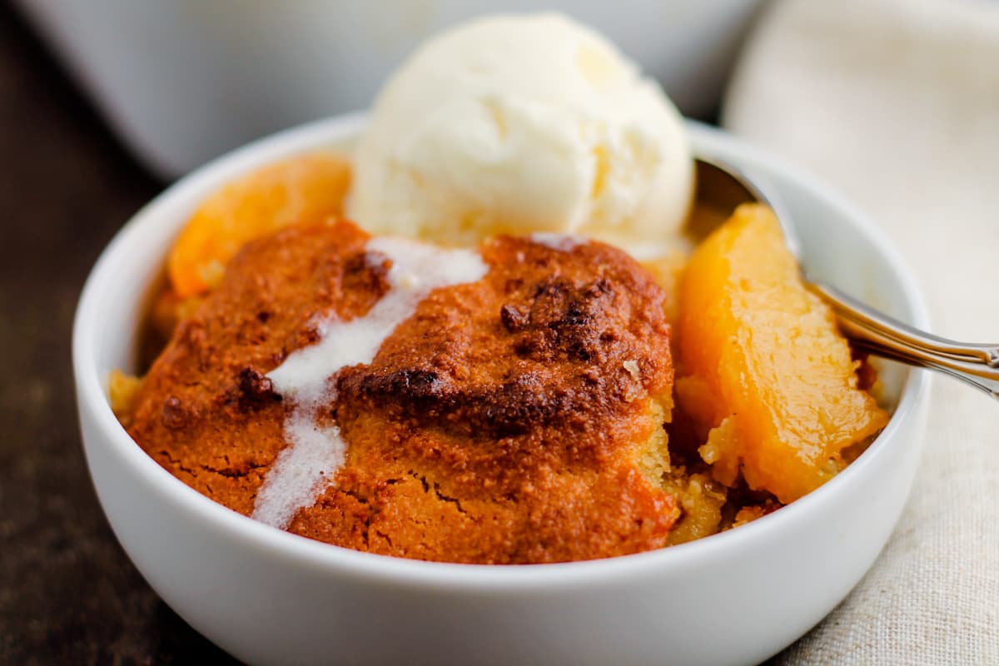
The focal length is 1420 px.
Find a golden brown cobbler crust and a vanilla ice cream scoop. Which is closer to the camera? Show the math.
Golden brown cobbler crust: pixel (438, 401), depth ≈ 19.9 cm
Vanilla ice cream scoop: pixel (523, 140), depth ≈ 24.3 cm
Depths: 19.9 < 24.3
Closer to the camera: golden brown cobbler crust
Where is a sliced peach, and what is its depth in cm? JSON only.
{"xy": [766, 364], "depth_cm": 20.7}
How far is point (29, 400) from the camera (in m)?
0.276
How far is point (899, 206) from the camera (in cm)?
29.7
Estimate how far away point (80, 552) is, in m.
0.238
